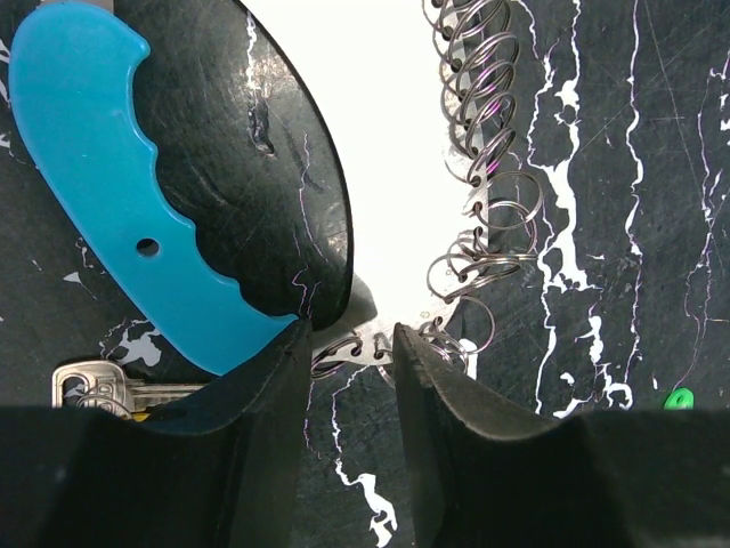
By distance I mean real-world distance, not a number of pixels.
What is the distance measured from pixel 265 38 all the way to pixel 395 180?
5.7 cm

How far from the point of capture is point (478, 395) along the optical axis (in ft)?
0.280

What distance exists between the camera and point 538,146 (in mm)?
163

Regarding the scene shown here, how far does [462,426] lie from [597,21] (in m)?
0.157

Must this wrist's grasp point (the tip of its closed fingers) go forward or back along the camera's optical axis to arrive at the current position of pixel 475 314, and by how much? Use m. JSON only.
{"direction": "forward", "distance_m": 0.033}

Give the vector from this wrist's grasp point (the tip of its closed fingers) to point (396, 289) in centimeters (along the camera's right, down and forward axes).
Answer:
(1.6, -1.4, 1.3)

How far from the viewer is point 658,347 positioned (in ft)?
0.774

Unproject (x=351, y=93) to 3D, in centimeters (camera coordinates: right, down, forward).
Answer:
(-0.1, -5.4, 13.1)

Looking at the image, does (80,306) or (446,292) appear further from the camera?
(446,292)

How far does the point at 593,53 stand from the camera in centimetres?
15.7

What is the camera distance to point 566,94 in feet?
0.522

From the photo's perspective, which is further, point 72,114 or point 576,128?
point 576,128

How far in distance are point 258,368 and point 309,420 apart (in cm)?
8.3

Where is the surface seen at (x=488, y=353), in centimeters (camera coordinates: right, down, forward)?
(5.7, 3.3, 19.4)

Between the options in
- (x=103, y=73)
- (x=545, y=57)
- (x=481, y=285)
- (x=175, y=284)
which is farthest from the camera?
(x=481, y=285)

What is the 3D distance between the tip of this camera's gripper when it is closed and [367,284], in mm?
19

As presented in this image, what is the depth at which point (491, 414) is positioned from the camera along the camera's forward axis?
73 mm

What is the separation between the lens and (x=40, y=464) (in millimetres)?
31

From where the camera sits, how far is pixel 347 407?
178mm

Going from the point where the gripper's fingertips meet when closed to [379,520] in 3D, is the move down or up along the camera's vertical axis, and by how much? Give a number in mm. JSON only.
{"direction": "down", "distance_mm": 96}

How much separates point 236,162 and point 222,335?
53 millimetres

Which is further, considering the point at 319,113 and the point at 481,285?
the point at 481,285

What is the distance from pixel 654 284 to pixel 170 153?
0.220 m

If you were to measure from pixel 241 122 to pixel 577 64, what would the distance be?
0.391 ft

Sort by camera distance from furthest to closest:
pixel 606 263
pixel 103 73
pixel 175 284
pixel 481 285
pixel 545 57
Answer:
pixel 606 263
pixel 481 285
pixel 545 57
pixel 175 284
pixel 103 73

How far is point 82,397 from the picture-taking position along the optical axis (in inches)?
5.35

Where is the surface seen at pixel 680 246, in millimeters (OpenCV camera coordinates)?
(155, -15, 211)
